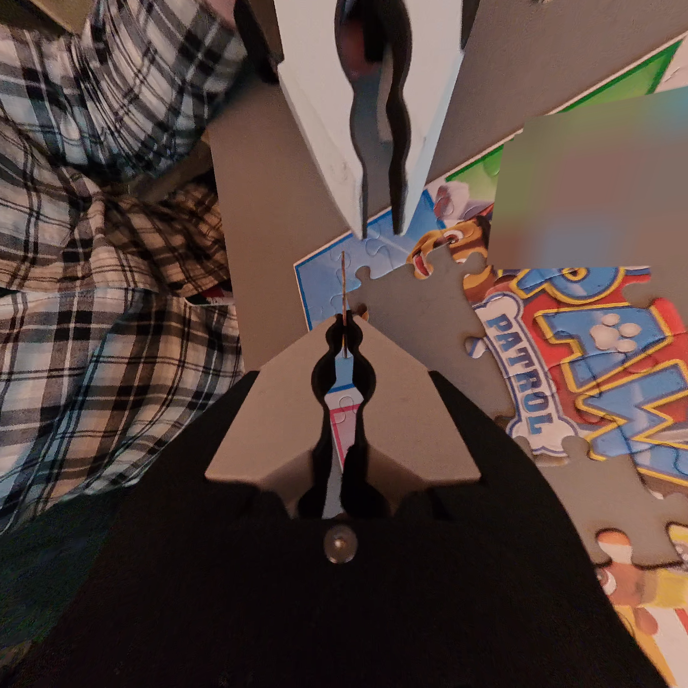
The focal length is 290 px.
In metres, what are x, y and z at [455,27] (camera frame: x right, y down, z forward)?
(0.039, -0.111, 0.101)

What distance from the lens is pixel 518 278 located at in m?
0.140

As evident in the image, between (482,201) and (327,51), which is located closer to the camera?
(327,51)

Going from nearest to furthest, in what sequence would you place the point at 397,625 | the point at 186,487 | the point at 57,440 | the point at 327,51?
1. the point at 397,625
2. the point at 186,487
3. the point at 327,51
4. the point at 57,440

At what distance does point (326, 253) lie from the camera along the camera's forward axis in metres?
0.197

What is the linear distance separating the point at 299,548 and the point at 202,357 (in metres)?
0.301

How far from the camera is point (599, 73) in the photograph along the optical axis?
133 mm

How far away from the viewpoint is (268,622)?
41 mm

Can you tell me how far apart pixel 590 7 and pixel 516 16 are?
0.109ft

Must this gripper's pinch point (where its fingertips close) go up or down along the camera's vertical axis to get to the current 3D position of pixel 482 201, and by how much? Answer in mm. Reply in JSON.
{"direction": "up", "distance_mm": 60}

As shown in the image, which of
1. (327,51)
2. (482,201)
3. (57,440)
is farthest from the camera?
(57,440)

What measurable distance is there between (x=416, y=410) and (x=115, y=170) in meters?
0.439

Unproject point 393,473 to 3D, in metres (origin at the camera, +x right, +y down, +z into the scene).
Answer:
(0.012, 0.030, 0.067)

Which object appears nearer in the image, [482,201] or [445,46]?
[445,46]

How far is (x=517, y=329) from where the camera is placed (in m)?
0.138

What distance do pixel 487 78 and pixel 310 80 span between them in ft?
0.390

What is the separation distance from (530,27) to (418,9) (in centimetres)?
10.1

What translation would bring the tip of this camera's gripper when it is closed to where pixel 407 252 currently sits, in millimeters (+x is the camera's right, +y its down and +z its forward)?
(37, -38, 16)

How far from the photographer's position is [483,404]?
14.1 cm

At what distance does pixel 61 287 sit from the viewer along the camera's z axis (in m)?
0.222

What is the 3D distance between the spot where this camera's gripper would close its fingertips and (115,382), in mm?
234

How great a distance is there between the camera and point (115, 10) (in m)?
0.222

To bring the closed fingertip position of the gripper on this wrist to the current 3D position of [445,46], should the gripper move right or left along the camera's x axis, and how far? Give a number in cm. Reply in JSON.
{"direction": "right", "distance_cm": 3.6}

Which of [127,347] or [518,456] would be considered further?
[127,347]

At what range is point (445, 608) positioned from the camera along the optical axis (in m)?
0.043

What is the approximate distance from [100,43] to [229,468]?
0.382m

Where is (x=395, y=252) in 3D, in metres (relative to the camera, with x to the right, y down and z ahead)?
(0.031, -0.055, 0.172)
